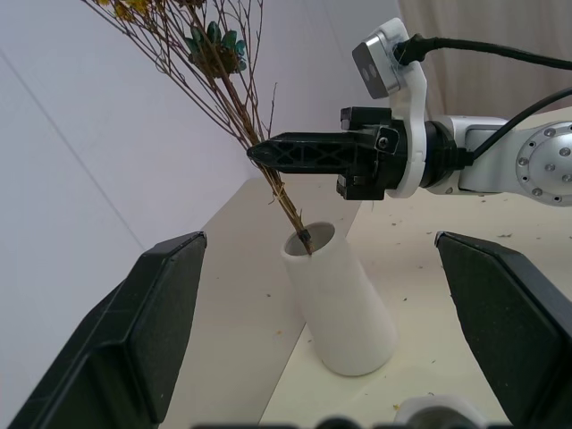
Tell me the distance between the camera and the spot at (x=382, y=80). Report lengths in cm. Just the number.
23.1
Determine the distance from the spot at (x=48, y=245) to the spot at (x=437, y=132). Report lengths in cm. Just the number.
57.8
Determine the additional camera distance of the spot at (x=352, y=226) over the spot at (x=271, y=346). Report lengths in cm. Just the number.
13.7
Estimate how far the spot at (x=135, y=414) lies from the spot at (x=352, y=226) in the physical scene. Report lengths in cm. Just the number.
48.4
